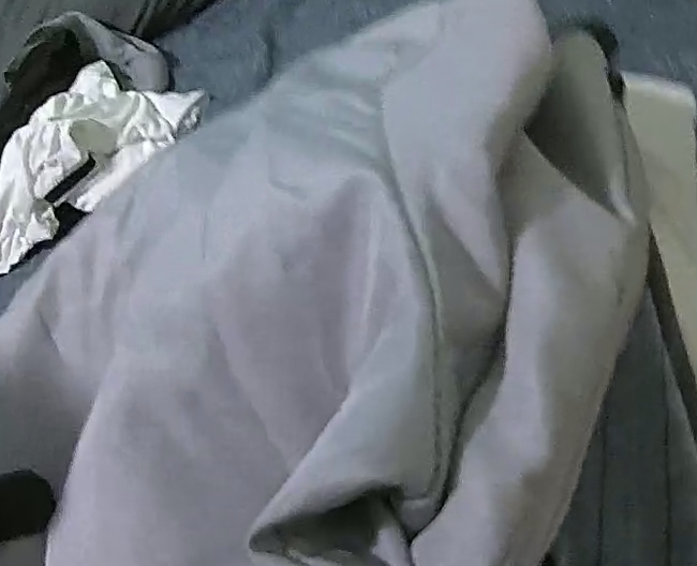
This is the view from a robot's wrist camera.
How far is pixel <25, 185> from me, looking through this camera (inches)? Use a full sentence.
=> In camera coordinates, pixel <25, 185> has a depth of 26.4 in.
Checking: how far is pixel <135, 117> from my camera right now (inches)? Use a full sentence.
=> From the viewpoint of this photo, pixel <135, 117> is 27.7 in away.
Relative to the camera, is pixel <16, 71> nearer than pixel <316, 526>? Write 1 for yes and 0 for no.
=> 0
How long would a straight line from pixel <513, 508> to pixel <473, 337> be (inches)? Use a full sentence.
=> Going straight from pixel <513, 508> to pixel <473, 337> covers 1.1 in.
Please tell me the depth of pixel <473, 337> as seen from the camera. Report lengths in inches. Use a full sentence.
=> Relative to the camera, pixel <473, 337> sits at a depth of 3.7 in.
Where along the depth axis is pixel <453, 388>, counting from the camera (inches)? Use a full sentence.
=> The distance from the camera to pixel <453, 388> is 3.6 in.
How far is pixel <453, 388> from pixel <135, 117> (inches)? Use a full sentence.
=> The Euclidean distance from pixel <453, 388> to pixel <135, 117> measures 27.4 in.
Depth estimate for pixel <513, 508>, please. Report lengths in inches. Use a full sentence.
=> In this image, the depth of pixel <513, 508> is roughly 3.0 in.
